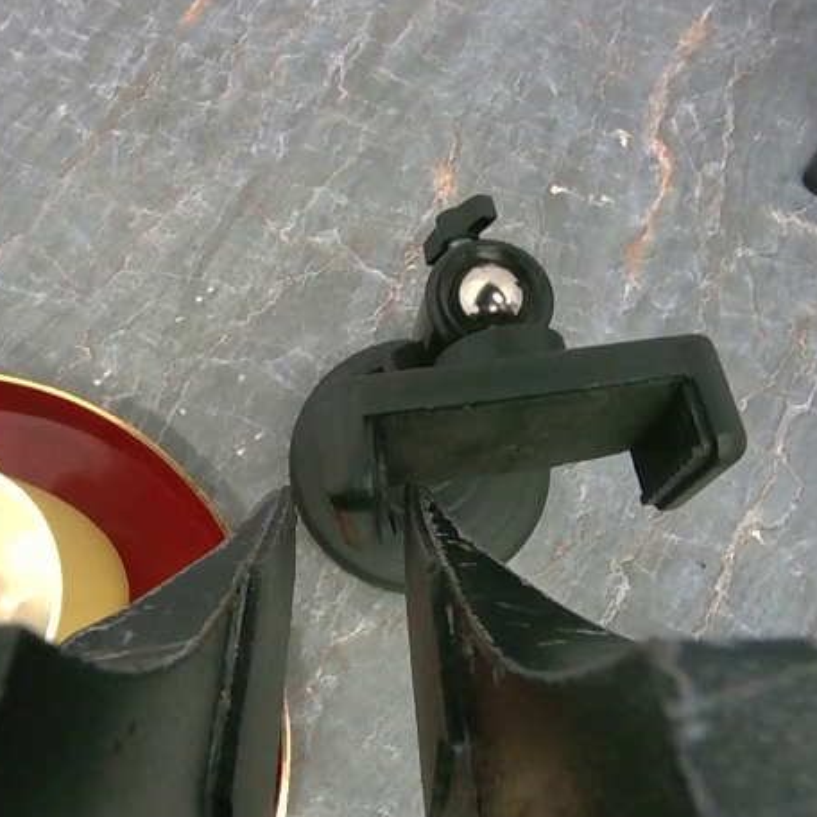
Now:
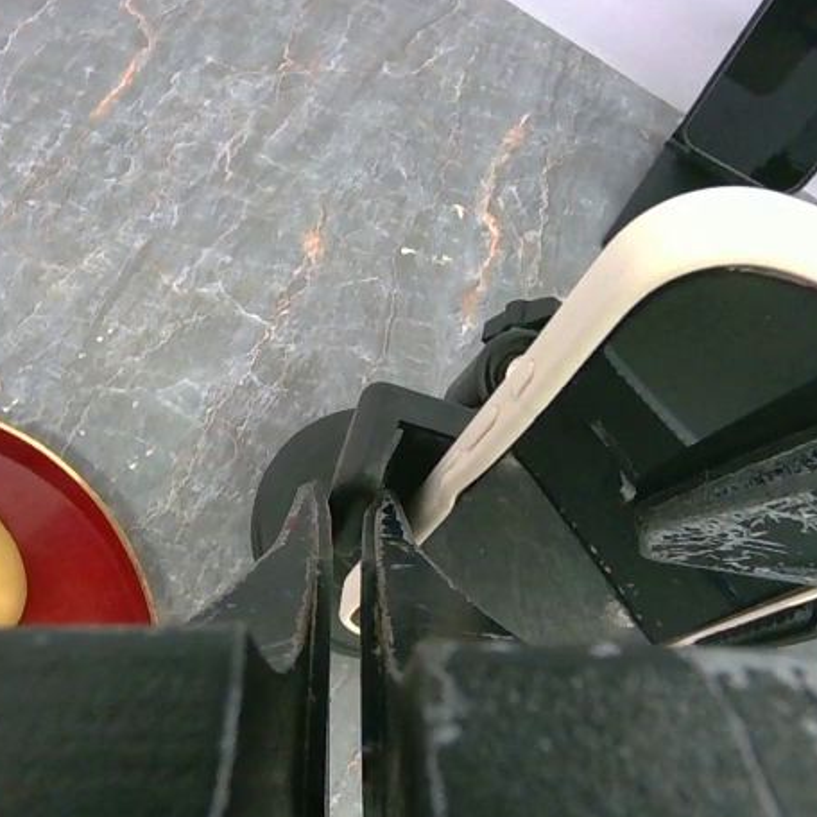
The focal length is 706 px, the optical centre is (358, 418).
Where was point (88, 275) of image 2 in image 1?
[183, 221]
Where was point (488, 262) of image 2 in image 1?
[657, 204]
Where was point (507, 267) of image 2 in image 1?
[682, 210]
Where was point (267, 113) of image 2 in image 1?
[388, 14]
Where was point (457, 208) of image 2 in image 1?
[620, 134]
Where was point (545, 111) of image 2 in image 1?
[733, 3]
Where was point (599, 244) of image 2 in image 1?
[798, 180]
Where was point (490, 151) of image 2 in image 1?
[661, 58]
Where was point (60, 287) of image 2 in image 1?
[152, 236]
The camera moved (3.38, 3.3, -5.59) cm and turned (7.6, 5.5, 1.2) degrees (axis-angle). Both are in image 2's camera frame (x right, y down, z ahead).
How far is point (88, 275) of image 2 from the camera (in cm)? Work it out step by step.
In image 1: (183, 221)
Lens distortion: small
With the camera's turn undone = (183, 221) rotated by (-7.6, -5.5, -1.2) degrees = (112, 319)
Parallax in y = 319 − 275 = 44 px
Pixels from centre = 319 − 418 = -99 px
Depth = (focal length × move down − pixels from centre × move ahead) ÷ parallax = (706 × 3.3 − (-99) × (-5.59)) ÷ 44 = (2329.8 − 553.41) ÷ 44 = 1776.39 ÷ 44 = 40.4 cm
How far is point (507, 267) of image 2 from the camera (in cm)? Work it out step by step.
In image 1: (682, 210)
Lens distortion: small
With the camera's turn undone = (682, 210) rotated by (-7.6, -5.5, -1.2) degrees = (592, 309)
Parallax in x = 592 − 507 = 85 px
Pixels from centre = 592 − 358 = 234 px
Depth = (focal length × move right − pixels from centre × move ahead) ÷ parallax = (706 × 3.38 − 234 × (-5.59)) ÷ 85 = (2386.28 − (-1308.06)) ÷ 85 = 3694.34 ÷ 85 = 43.5 cm
